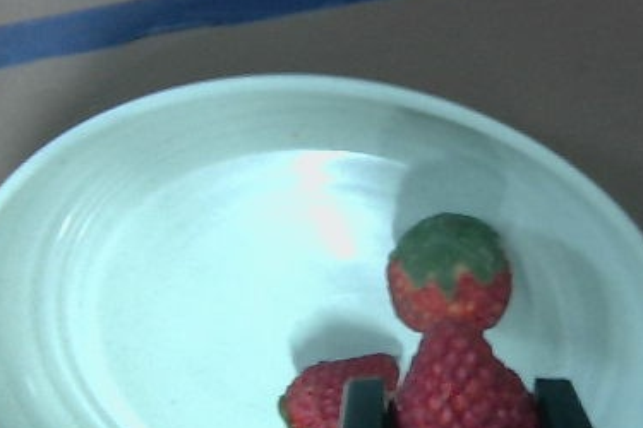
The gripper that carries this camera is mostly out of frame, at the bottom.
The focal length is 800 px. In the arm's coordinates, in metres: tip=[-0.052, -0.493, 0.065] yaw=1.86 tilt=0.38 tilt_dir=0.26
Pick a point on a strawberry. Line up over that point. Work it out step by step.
Strawberry: at (446, 266)
Where the gripper would land: (462, 424)
Offset right in the picture ≈ -0.003 m
Offset up in the picture ≈ 0.009 m
Picture right, in the arm's axes = (cos(yaw), sin(yaw)) = (cos(1.86), sin(1.86)) = (-0.285, 0.958)
Picture up, in the arm's axes = (-sin(yaw), cos(yaw)) = (-0.958, -0.285)
Move = offset right * picture right + offset up * picture up = -0.003 * (-0.285, 0.958) + 0.009 * (-0.958, -0.285) = (-0.008, -0.005) m
New position = tip + move = (-0.052, -0.493) + (-0.008, -0.005) = (-0.060, -0.498) m
Length of the move = sqrt((-0.008)^2 + (-0.005)^2) = 0.009 m
Lined up before the move (within 0.02 m)? 0.009 < 0.02, so yes
